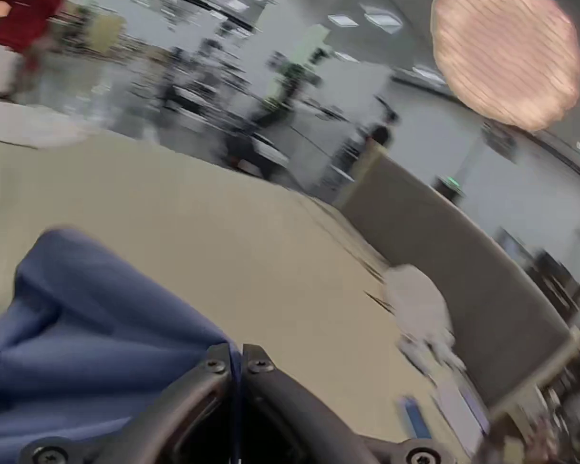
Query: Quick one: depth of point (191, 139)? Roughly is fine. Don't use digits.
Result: two hundred seventy-seven centimetres
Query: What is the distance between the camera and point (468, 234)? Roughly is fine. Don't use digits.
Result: eighty-three centimetres
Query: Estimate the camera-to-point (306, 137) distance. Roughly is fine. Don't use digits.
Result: three hundred forty-one centimetres
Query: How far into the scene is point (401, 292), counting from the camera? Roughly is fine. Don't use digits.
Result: seventy-seven centimetres
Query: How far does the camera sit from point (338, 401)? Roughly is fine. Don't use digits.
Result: thirty-seven centimetres
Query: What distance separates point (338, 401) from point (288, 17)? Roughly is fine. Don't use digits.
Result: six hundred fifty-one centimetres
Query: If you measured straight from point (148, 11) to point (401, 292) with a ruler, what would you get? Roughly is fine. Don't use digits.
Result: seven hundred thirty-nine centimetres
